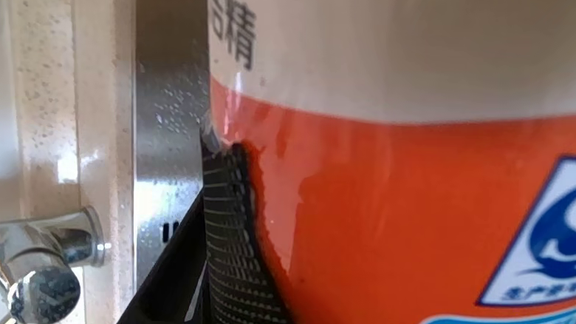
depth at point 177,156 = 14.6 inches
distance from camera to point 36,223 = 14.4 inches
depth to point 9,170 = 15.3 inches
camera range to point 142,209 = 14.5 inches
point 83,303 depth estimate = 18.2 inches
